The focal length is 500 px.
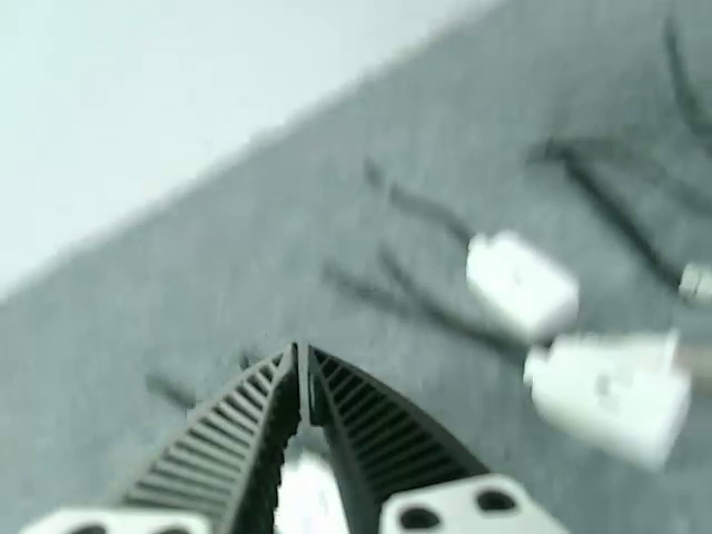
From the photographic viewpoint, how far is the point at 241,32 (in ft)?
1.332

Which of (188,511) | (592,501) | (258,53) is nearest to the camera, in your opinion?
(188,511)

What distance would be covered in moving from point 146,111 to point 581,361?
0.366 metres

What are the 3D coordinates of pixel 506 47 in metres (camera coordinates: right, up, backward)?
(0.129, 0.184, -0.422)

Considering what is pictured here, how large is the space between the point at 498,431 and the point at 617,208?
0.140 metres

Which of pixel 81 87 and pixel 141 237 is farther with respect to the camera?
pixel 141 237

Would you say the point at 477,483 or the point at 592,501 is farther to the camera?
the point at 592,501

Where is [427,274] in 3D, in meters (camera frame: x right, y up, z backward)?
(0.043, -0.004, -0.287)

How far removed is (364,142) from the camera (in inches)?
15.97

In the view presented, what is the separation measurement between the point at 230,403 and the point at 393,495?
0.039m

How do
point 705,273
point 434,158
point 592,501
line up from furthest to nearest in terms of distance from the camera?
point 434,158 > point 705,273 > point 592,501

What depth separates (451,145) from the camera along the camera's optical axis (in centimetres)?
36.1

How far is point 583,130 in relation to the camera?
0.320 metres

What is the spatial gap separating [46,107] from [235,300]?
0.211 metres

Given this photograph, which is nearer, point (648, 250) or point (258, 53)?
point (648, 250)

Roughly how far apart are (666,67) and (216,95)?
335 mm

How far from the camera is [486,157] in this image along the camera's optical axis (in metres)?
0.337

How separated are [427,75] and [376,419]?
0.400 metres

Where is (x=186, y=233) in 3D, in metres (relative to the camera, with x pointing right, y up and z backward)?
(-0.136, 0.028, -0.411)

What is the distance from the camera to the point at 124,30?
37.0 cm

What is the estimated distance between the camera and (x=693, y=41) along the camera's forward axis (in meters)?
0.339

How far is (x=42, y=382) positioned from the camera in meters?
0.349

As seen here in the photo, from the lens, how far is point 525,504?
0.236ft
